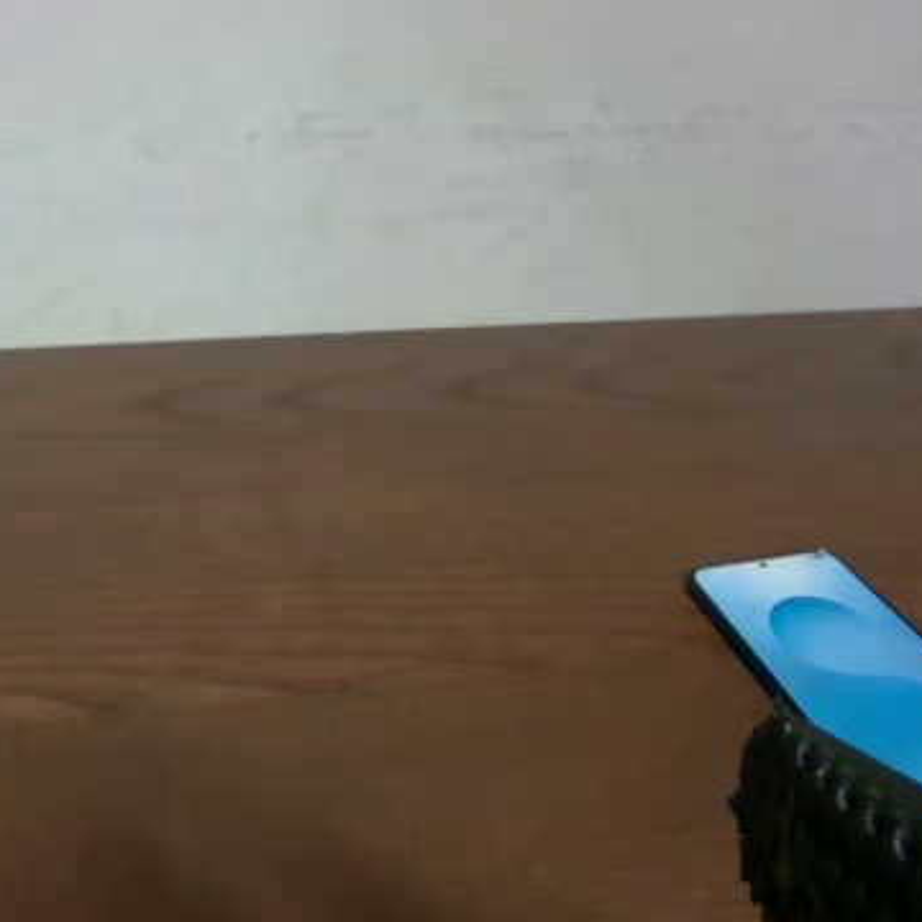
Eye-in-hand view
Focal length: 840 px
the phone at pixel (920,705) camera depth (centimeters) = 30.6
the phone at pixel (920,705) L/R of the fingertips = right
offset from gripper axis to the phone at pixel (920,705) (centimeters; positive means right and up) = [21.3, -14.4]
